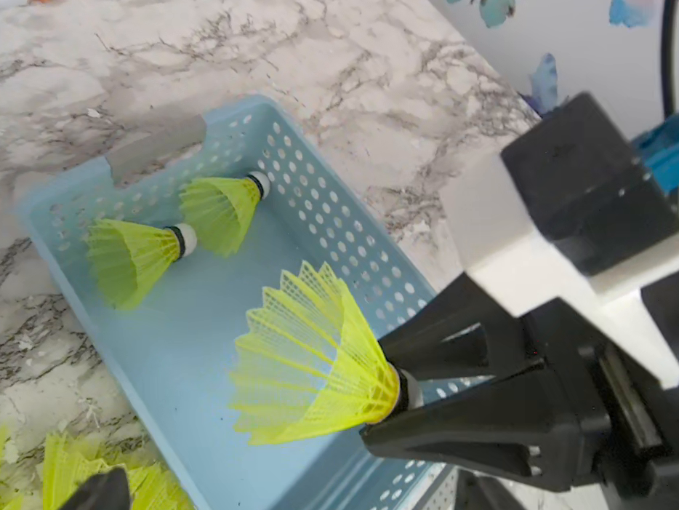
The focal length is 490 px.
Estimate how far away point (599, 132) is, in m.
0.12
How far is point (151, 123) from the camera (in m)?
0.47
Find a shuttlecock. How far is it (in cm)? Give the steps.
Position in the image: (216, 200)
Endpoints: (186, 186), (252, 220)
Apparent size = √((252 - 186)² + (220 - 186)²) = 74 px
Actual size ≈ 5.9 cm
Distance from the camera = focal length × actual size / apparent size = 490 × 5.9 / 74 = 39.1 cm
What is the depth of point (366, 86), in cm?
58.8
